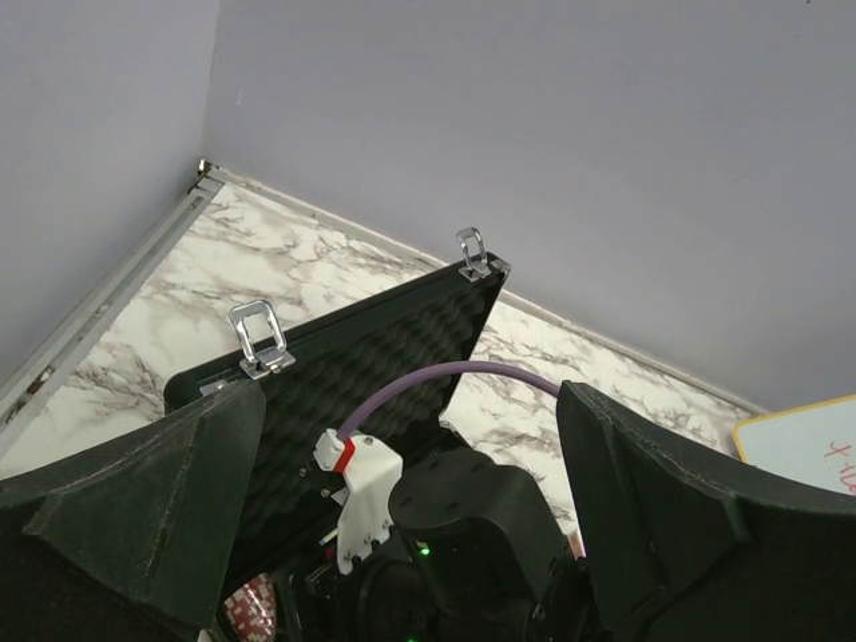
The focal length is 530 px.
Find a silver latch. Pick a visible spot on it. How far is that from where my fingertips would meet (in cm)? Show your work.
Where the fingertips would meet: at (408, 394), depth ~ 14.9 cm
Silver latch: at (262, 361), depth ~ 28.1 cm
Ahead = object depth - fingertip depth = 28.1 - 14.9 = 13.2 cm
Right of the fingertips ~ -8.4 cm
Down from the fingertips ~ 0.0 cm
Straight-line distance = sqrt(ahead**2 + right**2 + down**2) = sqrt(13.2**2 + (-8.4)**2 + 0.0**2) = 15.6 cm
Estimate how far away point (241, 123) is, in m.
0.720
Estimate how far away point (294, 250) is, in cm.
70.5
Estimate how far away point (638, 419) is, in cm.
10.8
